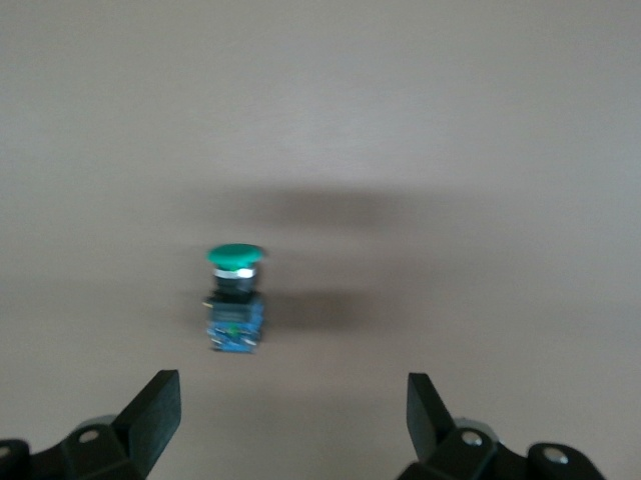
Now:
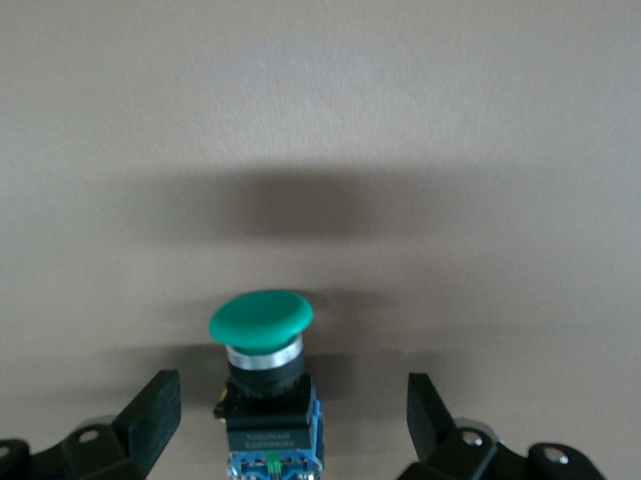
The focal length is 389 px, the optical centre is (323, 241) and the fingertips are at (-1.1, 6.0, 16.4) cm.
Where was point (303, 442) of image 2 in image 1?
[250, 320]
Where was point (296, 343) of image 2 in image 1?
[254, 269]
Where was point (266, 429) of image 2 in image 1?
[231, 311]
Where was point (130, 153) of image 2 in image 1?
[178, 167]
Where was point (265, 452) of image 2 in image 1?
[229, 323]
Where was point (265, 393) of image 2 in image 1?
[233, 291]
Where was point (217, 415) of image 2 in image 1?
[203, 302]
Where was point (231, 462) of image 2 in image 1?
[210, 327]
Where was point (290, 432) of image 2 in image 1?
[244, 313]
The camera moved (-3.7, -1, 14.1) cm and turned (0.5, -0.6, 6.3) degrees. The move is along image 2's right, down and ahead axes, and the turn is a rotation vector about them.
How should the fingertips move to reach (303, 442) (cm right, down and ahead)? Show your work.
Match in image 1: (250, 320)
Lens distortion: small
Without the rotation = (250, 320) rotated by (-0.5, 0.6, -6.3) degrees = (263, 331)
Parallax in y = 331 - 442 = -111 px
Pixels from centre = 331 - 241 = 90 px
Depth = (focal length * move down - pixels from centre * move ahead) / parallax = (389 * (-1) - 90 * 14.1) / (-111) = (-389 - 1269) / (-111) = -1658 / (-111) = 14.9 cm
Right of the camera = (x - centre x) * depth / focal length = (303 - 323) * 14.9 / 389 = -0.8 cm
Down from the camera = (y - centre y) * depth / focal length = (442 - 241) * 14.9 / 389 = 7.7 cm
Offset = (right, down, depth) - fingertips = (-0.8, 7.7, 14.9) - (-1.1, 6.0, 16.4) = (0.3, 1.7, -1.5) cm
Between the fingers? maybe
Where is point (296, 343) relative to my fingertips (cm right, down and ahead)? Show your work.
Match in image 1: (254, 269)
Lens distortion: small
Without the rotation = (254, 269) rotated by (-0.5, 0.6, -6.3) degrees = (262, 280)
Parallax in y = 280 - 343 = -63 px
Pixels from centre = 280 - 241 = 39 px
Depth = (focal length * move down - pixels from centre * move ahead) / parallax = (389 * (-1) - 39 * 14.1) / (-63) = (-389 - 549.9) / (-63) = -938.9 / (-63) = 14.9 cm
Right of the camera = (x - centre x) * depth / focal length = (296 - 323) * 14.9 / 389 = -1.0 cm
Down from the camera = (y - centre y) * depth / focal length = (343 - 241) * 14.9 / 389 = 3.9 cm
Offset = (right, down, depth) - fingertips = (-1.0, 3.9, 14.9) - (-1.1, 6.0, 16.4) = (0.1, -2.1, -1.5) cm
Between the fingers? no
